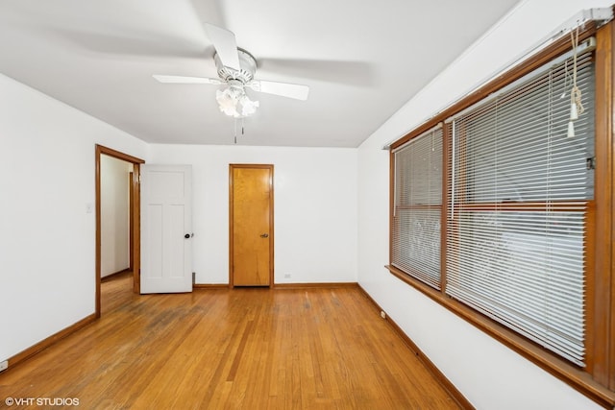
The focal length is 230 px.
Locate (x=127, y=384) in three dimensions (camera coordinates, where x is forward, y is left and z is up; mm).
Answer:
(1748, 1378, -1374)

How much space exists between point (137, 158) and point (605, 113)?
4531 millimetres

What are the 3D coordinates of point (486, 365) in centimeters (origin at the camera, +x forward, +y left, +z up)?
(136, -107, -95)

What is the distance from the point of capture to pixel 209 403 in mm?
1580

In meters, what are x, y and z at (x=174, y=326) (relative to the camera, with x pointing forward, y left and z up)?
(2.59, 1.51, -1.38)

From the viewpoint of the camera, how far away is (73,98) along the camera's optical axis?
2217mm

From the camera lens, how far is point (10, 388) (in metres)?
1.70

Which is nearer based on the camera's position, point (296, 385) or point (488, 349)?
point (488, 349)

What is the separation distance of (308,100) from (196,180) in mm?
2540

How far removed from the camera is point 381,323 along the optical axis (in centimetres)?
268

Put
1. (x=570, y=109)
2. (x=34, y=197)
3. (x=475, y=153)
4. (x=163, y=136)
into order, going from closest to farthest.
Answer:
1. (x=570, y=109)
2. (x=475, y=153)
3. (x=34, y=197)
4. (x=163, y=136)

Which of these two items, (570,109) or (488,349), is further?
(488,349)

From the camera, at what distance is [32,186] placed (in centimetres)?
207

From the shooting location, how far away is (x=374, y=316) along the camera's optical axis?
9.37 feet

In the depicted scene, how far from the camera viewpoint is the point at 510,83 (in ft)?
4.01

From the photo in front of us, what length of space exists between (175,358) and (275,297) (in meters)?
1.61

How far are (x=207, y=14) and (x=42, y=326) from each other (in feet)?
10.0

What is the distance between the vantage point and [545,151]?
1084 mm

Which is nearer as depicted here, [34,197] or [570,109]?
[570,109]

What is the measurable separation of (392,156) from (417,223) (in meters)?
0.86

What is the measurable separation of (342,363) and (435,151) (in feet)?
6.52

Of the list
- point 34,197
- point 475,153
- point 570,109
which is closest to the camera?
point 570,109

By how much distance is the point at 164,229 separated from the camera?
3.61 metres
